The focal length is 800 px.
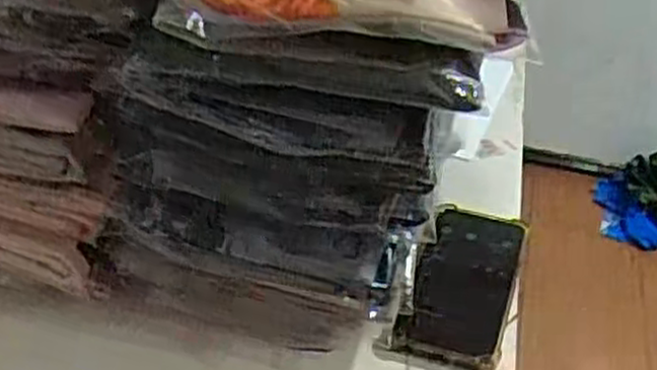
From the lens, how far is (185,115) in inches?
17.66

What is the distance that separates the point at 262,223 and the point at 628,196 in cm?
173.8

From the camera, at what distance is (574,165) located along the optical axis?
7.205 feet

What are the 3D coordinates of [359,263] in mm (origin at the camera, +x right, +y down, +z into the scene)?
(19, 49, 492)

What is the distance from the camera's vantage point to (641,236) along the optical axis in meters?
1.981

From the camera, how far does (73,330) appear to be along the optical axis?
546mm

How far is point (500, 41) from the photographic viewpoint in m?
0.422

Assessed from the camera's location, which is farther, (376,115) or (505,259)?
(505,259)

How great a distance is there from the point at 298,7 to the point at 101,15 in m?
0.122

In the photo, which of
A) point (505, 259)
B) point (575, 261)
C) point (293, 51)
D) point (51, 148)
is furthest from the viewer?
point (575, 261)

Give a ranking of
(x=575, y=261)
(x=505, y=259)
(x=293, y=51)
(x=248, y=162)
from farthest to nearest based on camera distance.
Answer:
(x=575, y=261), (x=505, y=259), (x=248, y=162), (x=293, y=51)

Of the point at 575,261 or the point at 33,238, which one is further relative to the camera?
the point at 575,261

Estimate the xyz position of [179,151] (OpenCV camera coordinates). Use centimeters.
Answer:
(-8.5, -1.8, 46.7)

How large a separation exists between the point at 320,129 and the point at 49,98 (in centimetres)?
17.5

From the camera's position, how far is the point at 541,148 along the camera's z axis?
2.172m

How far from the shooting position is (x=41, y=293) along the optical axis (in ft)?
1.826

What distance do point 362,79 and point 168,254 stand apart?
0.184 metres

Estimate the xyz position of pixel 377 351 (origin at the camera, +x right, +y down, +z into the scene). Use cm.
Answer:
(3.3, 11.3, 53.4)

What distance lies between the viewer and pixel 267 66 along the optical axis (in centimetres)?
41.7

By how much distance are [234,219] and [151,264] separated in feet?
0.233

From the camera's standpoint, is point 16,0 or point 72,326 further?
point 72,326

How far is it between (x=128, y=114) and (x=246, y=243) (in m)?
0.103

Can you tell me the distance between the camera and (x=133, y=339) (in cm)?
54.3
